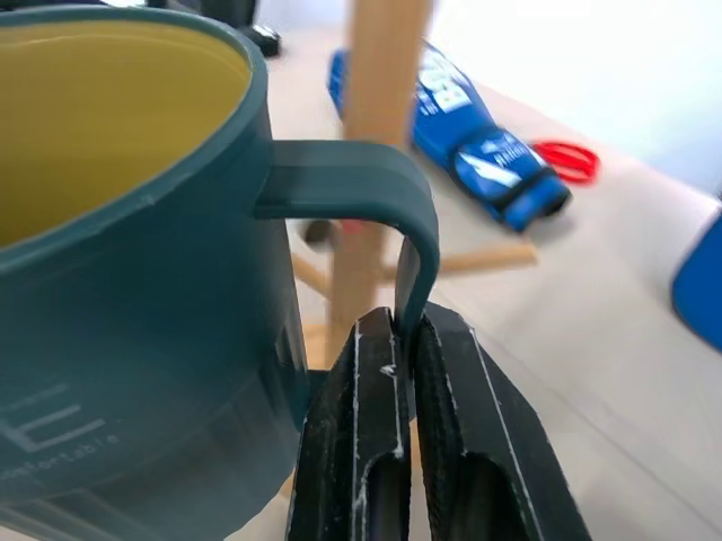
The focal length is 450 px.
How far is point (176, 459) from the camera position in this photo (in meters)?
0.084

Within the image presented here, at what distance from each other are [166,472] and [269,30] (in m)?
0.618

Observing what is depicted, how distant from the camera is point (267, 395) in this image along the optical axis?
3.49 inches

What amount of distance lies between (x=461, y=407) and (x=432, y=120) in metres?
0.346

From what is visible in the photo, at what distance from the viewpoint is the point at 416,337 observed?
85 millimetres

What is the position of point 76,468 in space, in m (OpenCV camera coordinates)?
(-0.045, 0.032, 0.071)

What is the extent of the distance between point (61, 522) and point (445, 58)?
0.437m

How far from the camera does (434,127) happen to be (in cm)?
37.1

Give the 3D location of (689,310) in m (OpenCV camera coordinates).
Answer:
(0.245, 0.030, 0.322)

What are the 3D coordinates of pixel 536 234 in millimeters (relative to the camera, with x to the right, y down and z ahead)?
(161, -31, 394)

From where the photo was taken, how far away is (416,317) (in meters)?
0.081

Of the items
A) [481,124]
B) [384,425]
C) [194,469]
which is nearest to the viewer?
[384,425]

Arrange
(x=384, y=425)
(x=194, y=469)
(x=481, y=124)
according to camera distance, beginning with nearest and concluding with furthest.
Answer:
(x=384, y=425) → (x=194, y=469) → (x=481, y=124)

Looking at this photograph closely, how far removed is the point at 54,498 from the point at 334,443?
53mm

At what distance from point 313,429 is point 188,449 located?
0.113ft

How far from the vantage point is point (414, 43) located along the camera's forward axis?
116 mm

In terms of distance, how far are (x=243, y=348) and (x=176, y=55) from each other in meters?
0.059

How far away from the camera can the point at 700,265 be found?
0.306 metres

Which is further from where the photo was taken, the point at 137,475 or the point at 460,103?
the point at 460,103

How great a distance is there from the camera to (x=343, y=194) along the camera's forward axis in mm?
69

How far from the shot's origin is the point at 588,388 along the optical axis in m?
0.290

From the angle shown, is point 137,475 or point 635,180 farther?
point 635,180

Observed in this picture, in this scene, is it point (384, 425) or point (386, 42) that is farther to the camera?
point (386, 42)
